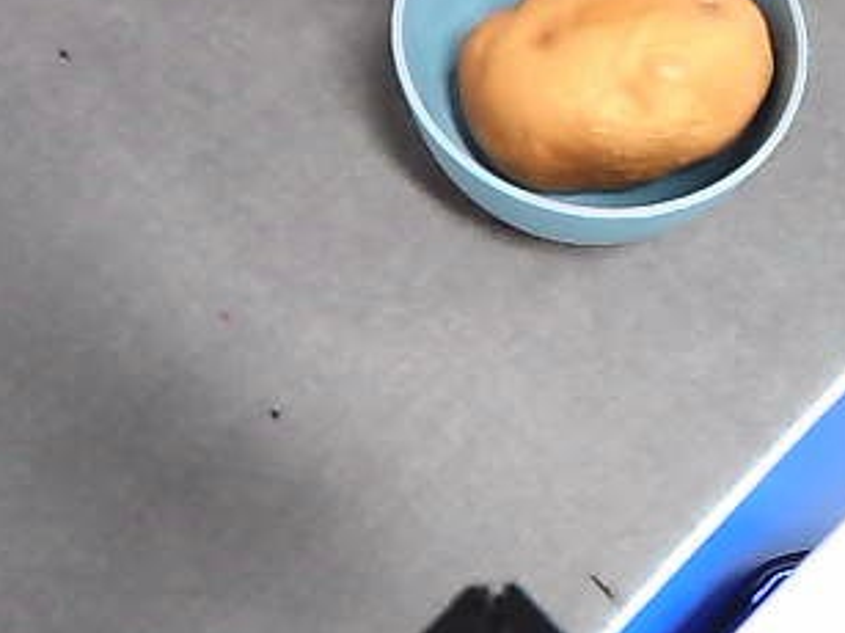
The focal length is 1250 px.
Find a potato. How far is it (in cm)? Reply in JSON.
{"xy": [615, 78], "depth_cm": 35.1}
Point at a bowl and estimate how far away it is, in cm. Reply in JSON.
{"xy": [441, 127], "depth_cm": 38.3}
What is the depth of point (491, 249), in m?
0.393
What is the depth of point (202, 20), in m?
0.419
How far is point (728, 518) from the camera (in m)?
0.372
